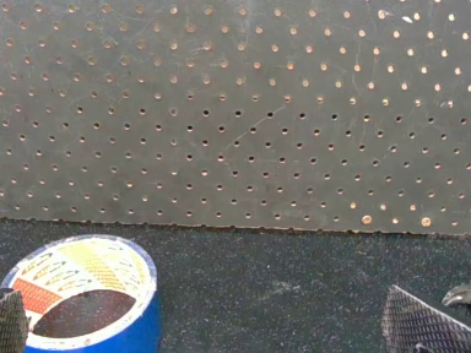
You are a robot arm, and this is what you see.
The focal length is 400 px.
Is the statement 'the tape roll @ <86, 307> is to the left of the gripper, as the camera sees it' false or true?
true
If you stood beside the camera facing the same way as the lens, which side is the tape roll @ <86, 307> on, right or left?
left
